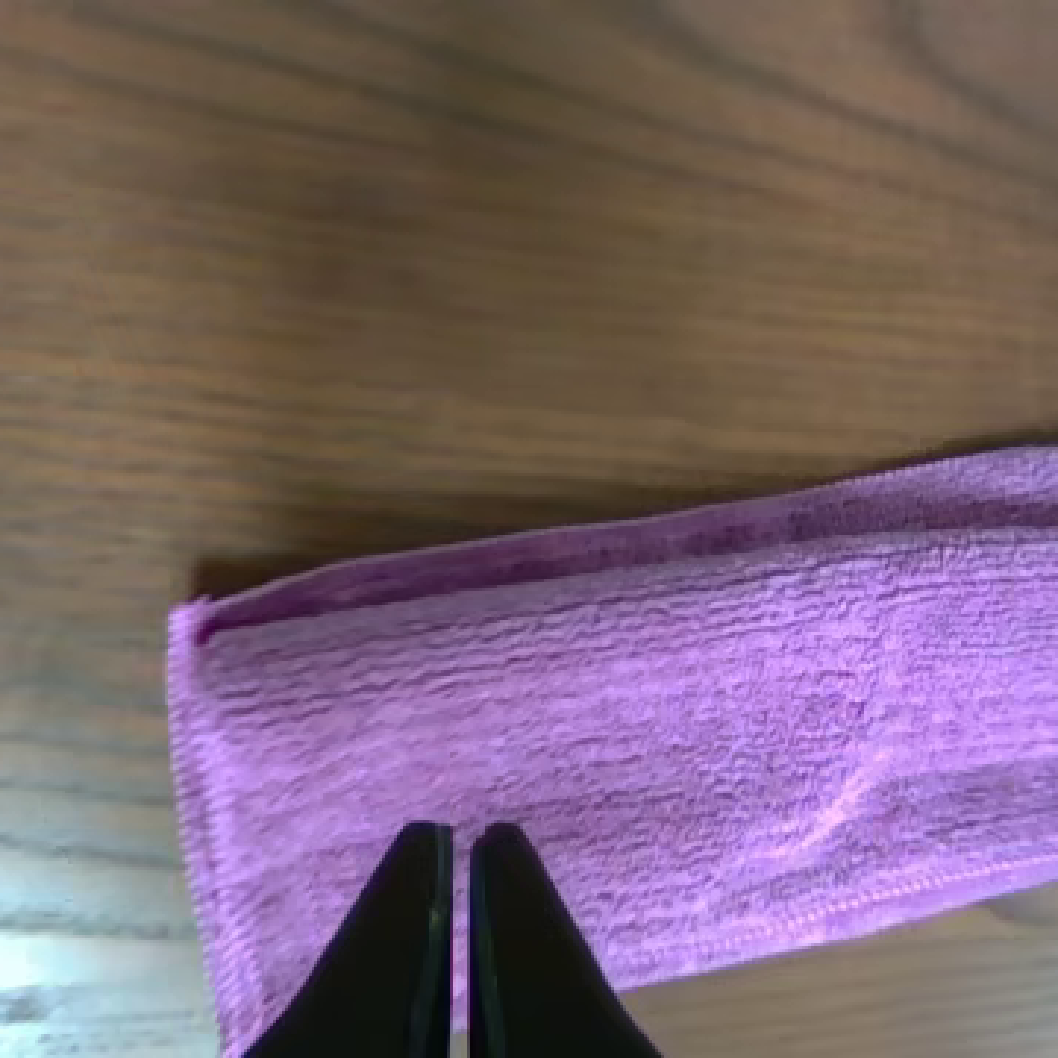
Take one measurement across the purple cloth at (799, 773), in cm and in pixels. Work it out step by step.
Actual size ≈ 10.7 cm
Edges: (753, 502), (828, 942)
Size in the image = √((828 - 753)² + (942 - 502)²) = 446 px
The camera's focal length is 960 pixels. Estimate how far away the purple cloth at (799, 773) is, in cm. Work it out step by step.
Distance from the camera = focal length × actual size / size in the image = 960 × 10.7 / 446 = 23.0 cm
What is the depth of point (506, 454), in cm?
22.2
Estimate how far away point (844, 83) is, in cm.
24.4
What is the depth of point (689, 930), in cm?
21.8
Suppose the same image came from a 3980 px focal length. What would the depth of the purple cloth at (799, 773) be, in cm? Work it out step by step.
Distance from the camera = focal length × actual size / size in the image = 3980 × 10.7 / 446 = 95.5 cm
